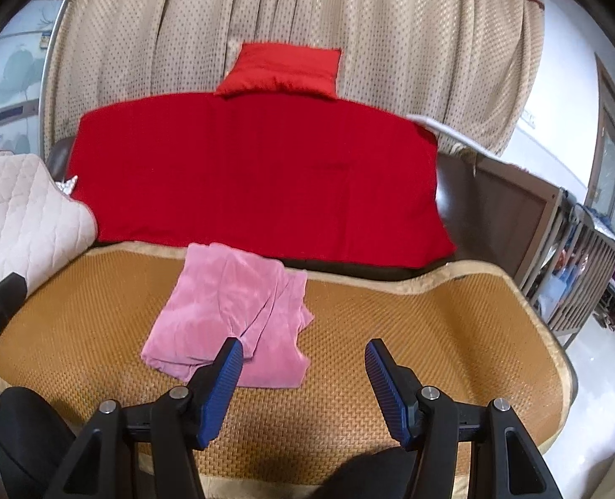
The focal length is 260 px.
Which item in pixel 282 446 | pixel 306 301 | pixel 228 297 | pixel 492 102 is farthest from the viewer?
pixel 492 102

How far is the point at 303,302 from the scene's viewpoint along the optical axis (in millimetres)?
601

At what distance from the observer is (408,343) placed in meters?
0.514

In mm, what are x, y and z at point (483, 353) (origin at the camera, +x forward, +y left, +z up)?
(418, -373, -207)

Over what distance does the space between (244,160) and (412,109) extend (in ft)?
2.602

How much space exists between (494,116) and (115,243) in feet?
6.176

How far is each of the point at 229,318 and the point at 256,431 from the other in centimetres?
21.5

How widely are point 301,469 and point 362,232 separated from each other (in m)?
0.694

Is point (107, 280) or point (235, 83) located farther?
point (235, 83)

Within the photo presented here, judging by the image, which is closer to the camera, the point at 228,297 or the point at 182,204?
the point at 228,297

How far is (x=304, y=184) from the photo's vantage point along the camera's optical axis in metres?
0.815

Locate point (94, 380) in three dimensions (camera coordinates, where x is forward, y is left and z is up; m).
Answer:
(0.290, 0.372, -0.217)

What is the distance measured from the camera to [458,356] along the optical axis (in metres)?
0.456

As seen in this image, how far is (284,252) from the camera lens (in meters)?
0.802

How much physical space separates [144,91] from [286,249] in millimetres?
1018

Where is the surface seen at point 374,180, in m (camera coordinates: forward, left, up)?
(0.839, -0.226, 0.237)

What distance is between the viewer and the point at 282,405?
0.357 meters

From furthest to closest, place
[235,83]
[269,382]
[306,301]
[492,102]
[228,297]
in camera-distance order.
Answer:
[492,102] > [235,83] > [306,301] > [228,297] > [269,382]

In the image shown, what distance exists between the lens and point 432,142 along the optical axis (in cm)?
89.0

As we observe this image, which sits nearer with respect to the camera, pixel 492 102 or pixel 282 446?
pixel 282 446

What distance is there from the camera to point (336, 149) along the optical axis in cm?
82.1

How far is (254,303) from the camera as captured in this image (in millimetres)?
516

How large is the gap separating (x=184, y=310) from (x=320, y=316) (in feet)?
0.985
